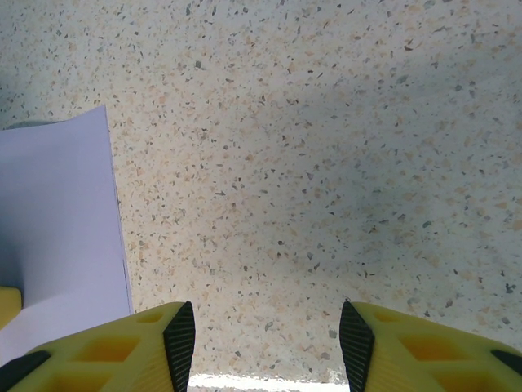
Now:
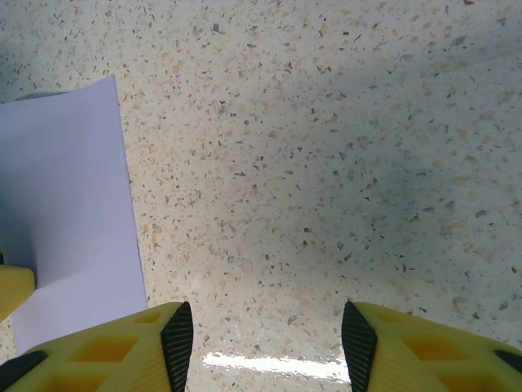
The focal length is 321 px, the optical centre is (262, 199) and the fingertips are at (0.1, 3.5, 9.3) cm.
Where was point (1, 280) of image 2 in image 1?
out of view
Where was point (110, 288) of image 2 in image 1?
[97, 304]
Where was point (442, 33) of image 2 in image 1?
[389, 73]
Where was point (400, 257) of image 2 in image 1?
[362, 264]
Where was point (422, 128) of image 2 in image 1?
[376, 152]
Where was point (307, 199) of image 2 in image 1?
[280, 215]
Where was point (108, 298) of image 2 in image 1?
[95, 314]
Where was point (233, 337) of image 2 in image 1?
[215, 345]
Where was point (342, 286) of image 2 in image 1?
[312, 292]
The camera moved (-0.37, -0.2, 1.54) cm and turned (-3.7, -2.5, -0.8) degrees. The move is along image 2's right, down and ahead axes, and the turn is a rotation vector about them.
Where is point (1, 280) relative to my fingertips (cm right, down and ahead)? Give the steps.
Same point in image 1: out of view, so can't triangulate
Depth ≈ 15.8 cm
Right of the camera ≈ -13.1 cm
Down from the camera ≈ 4.1 cm
From the fingertips = (right, down, depth) - fingertips = (-13.1, 4.1, 15.8) - (0.1, 3.5, 9.3) = (-13.2, 0.6, 6.5) cm
If I closed now, would that point be between the fingertips? no
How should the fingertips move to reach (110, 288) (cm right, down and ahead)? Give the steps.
Same point in image 1: (97, 304)
Lens distortion: small
Without the rotation = (97, 304) rotated by (3.7, 2.5, 0.8) degrees = (116, 277)
Parallax in y = 277 - 288 = -11 px
Pixels from centre = 277 - 199 = 78 px
Depth = (focal length × move down - pixels from centre × move ahead) / parallax = (321 × (-0.2) - 78 × 1.54) / (-11) = (-64.2 - 120.12) / (-11) = -184.32 / (-11) = 16.8 cm
Right of the camera = (x - centre x) × depth / focal length = (110 - 262) × 16.8 / 321 = -8.0 cm
Down from the camera = (y - centre y) × depth / focal length = (288 - 199) × 16.8 / 321 = 4.7 cm
From the fingertips = (right, down, depth) - fingertips = (-8.0, 4.7, 16.8) - (0.1, 3.5, 9.3) = (-8.1, 1.2, 7.5) cm
If I closed now, would that point be between the fingertips? no
